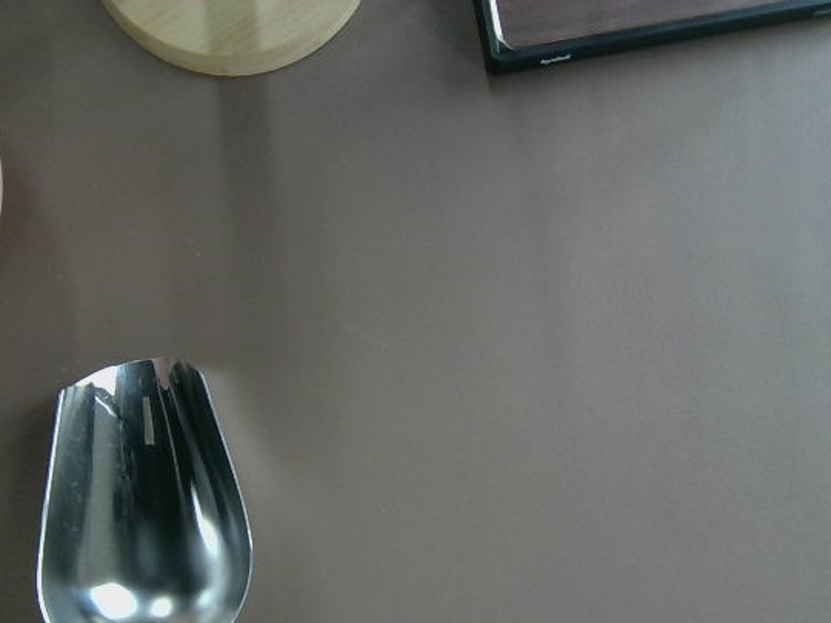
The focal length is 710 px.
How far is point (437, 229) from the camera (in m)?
0.366
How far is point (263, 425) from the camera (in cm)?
36.2
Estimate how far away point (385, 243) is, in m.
0.366
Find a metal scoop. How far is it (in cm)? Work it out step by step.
Pixel: (143, 568)
Edge pixels: (42, 536), (251, 558)
Apparent span = √((251 − 42)² + (558 − 536)²) = 210 px
Physical span ≈ 9.7 cm
Distance = focal length × physical span / apparent span = 710 × 9.7 / 210 = 32.8 cm
